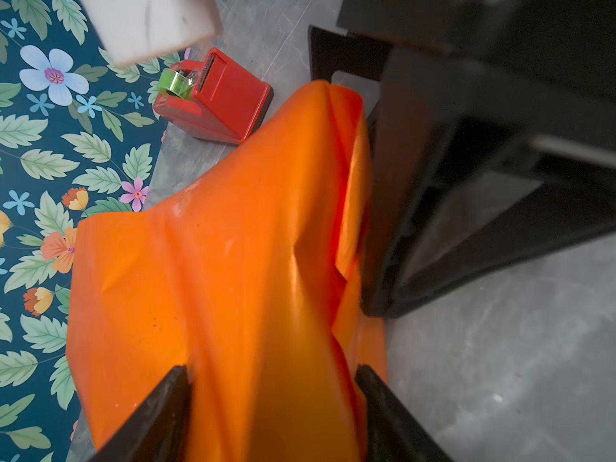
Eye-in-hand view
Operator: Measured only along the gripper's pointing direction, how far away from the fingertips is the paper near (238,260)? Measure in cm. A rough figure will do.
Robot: 2
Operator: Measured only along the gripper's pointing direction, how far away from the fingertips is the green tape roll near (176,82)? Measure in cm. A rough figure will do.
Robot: 25
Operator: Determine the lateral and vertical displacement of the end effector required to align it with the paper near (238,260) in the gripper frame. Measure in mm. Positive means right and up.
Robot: [-12, 37]
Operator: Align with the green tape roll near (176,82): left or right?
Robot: left
